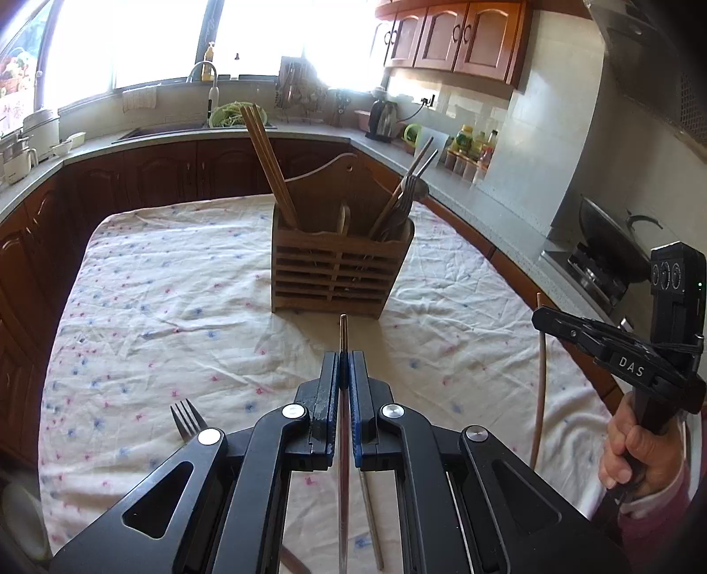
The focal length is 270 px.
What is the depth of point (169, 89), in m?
1.023
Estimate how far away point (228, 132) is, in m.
0.954
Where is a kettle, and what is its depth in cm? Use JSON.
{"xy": [384, 112], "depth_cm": 118.9}
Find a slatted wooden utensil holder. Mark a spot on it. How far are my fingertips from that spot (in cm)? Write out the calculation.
Where the fingertips would meet: pixel (339, 361), depth ≈ 13.1 cm
Slatted wooden utensil holder: pixel (322, 270), depth ≈ 29.8 cm
Forward = object depth - fingertip depth = 29.8 - 13.1 = 16.7 cm
Right of the fingertips ≈ -1.9 cm
Down from the fingertips ≈ -5.7 cm
Distance = √(forward² + right² + down²) = √(16.7² + (-1.9)² + (-5.7)²) = 17.7 cm
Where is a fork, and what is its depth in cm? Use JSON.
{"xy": [190, 423], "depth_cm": 19.8}
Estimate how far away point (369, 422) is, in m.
0.075
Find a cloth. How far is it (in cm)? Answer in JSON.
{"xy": [168, 317], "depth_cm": 28.2}
